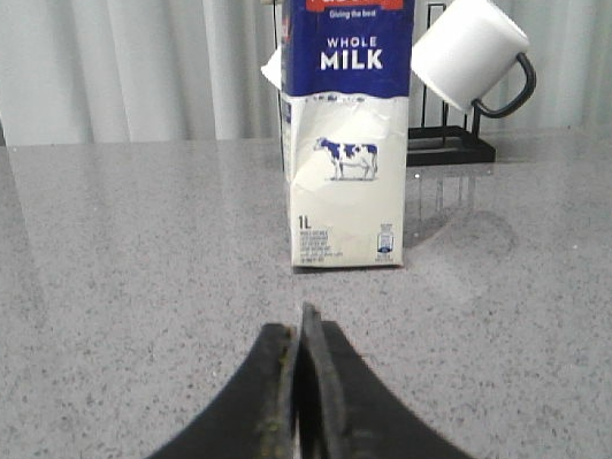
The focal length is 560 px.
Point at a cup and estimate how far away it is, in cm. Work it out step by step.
Position in the image: (472, 46)
Edges: (435, 22), (525, 102)
Size in the image = √((525 - 435)² + (102 - 22)²) = 120 px
Physical size ≈ 11.4 cm
Distance = focal length · physical size / size in the image = 560 · 11.4 / 120 = 53.2 cm
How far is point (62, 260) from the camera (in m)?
0.409
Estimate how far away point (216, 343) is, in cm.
29.8
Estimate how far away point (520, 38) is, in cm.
52.6
